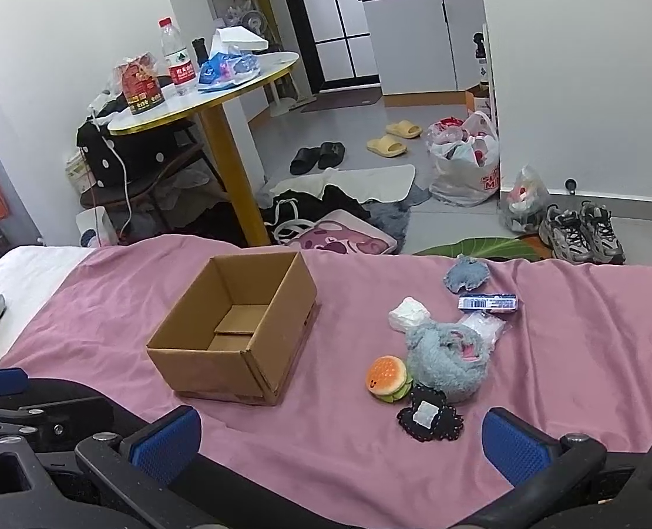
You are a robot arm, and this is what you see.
What's the camera's distance to pixel (132, 363)?
A: 1.923 metres
B: 0.624 metres
C: 1.096 metres
D: 0.356 metres
B: 0.624 metres
Does pixel (612, 56) lie beyond 0.7 metres of the camera?
A: Yes
B: No
A: Yes
What is the distance between the camera and pixel (450, 379)?
A: 0.273 metres
B: 0.120 metres
C: 0.181 metres
D: 0.412 metres
D: 0.412 metres
Can you tell how far pixel (410, 272) is from the camera?
A: 0.635 metres
B: 0.231 metres
C: 0.383 metres
A: 0.635 metres
So how far away from us is pixel (215, 207) in this picture?
A: 1.609 metres
B: 1.000 metres
C: 4.160 metres
D: 2.587 metres
A: 1.609 metres
Which object lies further away from the lens, pixel (356, 144) or pixel (262, 422)?
A: pixel (262, 422)
B: pixel (356, 144)
B: pixel (356, 144)
